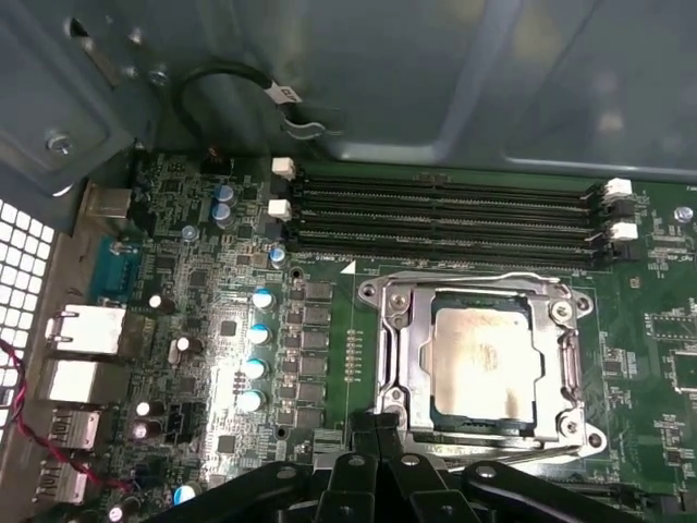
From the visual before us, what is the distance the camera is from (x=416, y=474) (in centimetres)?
10.5

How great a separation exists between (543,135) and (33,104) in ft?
0.60

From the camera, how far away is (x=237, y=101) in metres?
0.17

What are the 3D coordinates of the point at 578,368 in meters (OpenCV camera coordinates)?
(0.095, 0.042, 0.176)

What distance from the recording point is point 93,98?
0.13 meters

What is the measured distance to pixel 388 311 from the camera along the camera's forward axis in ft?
0.59

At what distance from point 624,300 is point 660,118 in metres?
0.08

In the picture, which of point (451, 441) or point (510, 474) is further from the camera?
point (451, 441)

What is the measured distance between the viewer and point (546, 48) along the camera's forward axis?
5.37 inches

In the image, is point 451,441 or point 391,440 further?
point 451,441

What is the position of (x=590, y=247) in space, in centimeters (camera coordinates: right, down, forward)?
(11.0, -0.8, 19.2)

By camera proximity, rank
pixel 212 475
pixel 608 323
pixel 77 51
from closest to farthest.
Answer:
pixel 77 51 < pixel 212 475 < pixel 608 323

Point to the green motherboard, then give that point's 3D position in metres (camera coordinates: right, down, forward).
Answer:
(217, 327), at (-0.055, 0.026, 0.183)

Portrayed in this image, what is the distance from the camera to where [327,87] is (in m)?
0.16

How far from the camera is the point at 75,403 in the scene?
0.15m

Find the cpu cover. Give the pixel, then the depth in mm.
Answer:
[401, 350], 177 mm

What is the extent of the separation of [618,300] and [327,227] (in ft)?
0.44

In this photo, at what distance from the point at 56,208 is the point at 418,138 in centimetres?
14.8

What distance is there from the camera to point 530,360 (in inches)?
6.87
